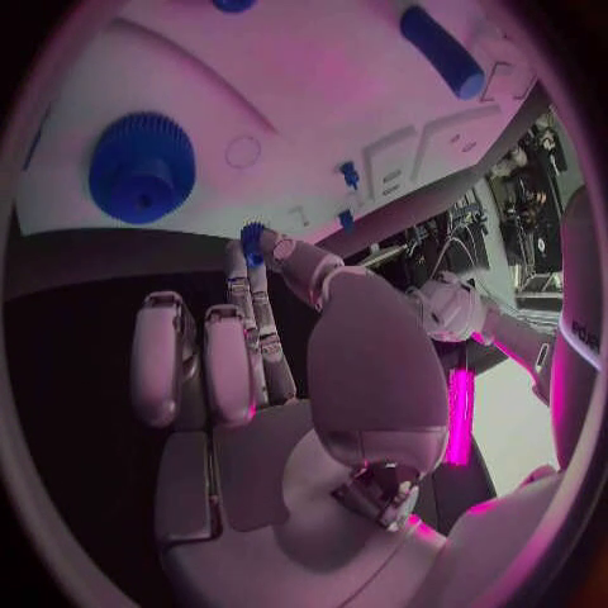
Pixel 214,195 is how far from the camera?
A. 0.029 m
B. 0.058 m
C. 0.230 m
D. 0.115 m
D

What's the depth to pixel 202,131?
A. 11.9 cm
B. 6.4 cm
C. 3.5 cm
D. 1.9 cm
B

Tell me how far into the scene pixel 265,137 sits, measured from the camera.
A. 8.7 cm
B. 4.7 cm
A

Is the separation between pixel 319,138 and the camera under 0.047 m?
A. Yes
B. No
B

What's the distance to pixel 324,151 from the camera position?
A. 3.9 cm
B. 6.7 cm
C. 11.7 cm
C

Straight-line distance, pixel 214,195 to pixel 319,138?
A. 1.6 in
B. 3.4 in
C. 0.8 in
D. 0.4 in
B

